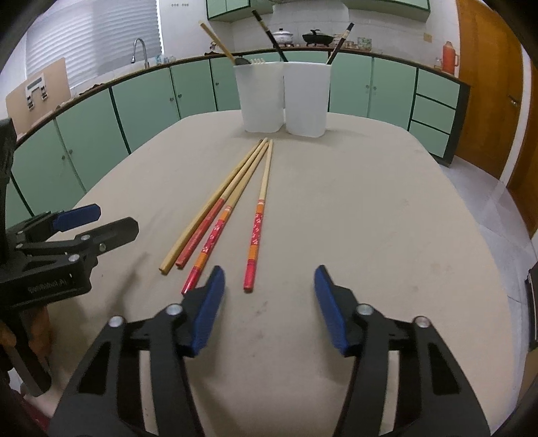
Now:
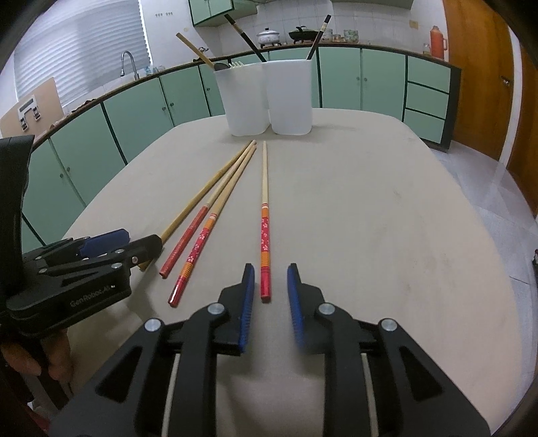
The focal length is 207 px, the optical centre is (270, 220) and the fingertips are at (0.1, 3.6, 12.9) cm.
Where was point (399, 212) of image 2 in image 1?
[406, 220]
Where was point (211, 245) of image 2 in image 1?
[224, 237]
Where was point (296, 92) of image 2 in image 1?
[314, 95]
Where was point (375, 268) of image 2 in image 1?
[383, 271]
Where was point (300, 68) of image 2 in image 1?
[321, 71]
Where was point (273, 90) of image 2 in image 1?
[292, 90]
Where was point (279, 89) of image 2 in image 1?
[297, 90]
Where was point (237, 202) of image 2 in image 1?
[250, 196]
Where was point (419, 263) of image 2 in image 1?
[423, 269]
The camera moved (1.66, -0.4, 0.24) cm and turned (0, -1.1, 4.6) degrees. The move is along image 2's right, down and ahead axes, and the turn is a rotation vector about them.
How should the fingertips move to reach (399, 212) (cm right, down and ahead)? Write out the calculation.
Match in image 1: (406, 220)
Lens distortion: too large to triangulate
Depth by eye ≈ 16.1 cm
Right of the camera ≈ 11.7 cm
Down from the camera ≈ -0.7 cm
Offset = (right, down, depth) - fingertips = (11.7, -0.7, 16.1) - (0.1, 3.6, 12.9) = (11.6, -4.3, 3.2) cm
Would the fingertips close on that exact spot? no
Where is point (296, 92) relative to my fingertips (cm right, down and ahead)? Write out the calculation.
Match in image 1: (314, 95)
Lens distortion: too large to triangulate
Depth by eye ≈ 25.4 cm
Right of the camera ≈ 3.7 cm
Down from the camera ≈ -18.3 cm
Offset = (right, down, depth) - fingertips = (3.7, -18.3, 25.4) - (0.1, 3.6, 12.9) = (3.6, -21.9, 12.5) cm
Would the fingertips close on that exact spot? no
